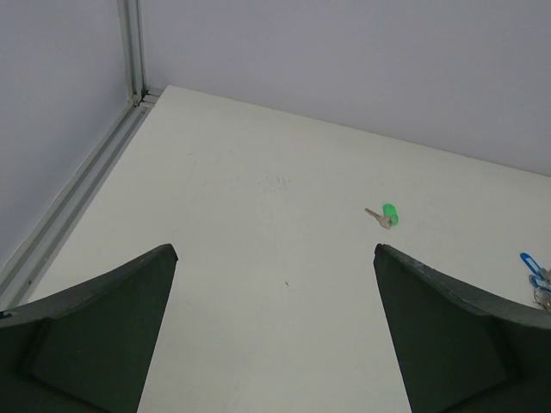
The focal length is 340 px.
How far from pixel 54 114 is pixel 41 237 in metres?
0.169

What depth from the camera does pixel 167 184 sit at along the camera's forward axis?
20.91 inches

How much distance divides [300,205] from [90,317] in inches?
19.12

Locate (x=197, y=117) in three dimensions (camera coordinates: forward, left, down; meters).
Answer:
(0.660, 0.157, -0.185)

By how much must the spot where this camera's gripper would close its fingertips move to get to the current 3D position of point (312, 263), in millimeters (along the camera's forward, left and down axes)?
(339, -53, 58)

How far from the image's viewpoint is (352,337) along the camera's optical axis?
16.79 inches

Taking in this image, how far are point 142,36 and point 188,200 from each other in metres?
0.356

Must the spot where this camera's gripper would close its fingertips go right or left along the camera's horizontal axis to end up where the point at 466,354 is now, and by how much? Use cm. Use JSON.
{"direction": "right", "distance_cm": 4.6}

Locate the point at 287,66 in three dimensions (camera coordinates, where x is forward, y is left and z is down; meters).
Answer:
(0.659, -0.020, -0.284)

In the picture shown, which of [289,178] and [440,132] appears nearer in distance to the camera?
[289,178]

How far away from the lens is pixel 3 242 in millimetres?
410

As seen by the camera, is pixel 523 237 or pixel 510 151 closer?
pixel 523 237

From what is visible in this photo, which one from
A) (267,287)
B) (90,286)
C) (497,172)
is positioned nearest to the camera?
(90,286)

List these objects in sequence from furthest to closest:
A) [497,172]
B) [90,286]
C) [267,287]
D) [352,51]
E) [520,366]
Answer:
1. [497,172]
2. [352,51]
3. [267,287]
4. [90,286]
5. [520,366]

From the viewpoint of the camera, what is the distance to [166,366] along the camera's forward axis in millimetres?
360

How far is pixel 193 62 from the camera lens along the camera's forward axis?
0.668m

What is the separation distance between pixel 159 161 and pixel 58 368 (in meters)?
0.525

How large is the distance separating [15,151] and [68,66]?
0.149m

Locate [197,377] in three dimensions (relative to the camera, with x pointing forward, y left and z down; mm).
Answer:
(359, 86, 177)

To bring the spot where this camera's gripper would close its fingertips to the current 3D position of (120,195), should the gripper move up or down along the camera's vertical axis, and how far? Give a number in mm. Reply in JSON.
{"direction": "up", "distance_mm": 41}

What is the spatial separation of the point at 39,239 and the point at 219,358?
0.951 feet

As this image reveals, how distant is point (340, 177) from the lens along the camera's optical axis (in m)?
0.629

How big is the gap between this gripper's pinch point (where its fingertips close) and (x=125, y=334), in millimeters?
68

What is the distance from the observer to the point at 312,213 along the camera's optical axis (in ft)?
1.818

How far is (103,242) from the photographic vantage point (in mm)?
443

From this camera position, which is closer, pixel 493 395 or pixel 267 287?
pixel 493 395

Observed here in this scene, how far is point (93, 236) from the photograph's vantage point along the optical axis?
0.446 m
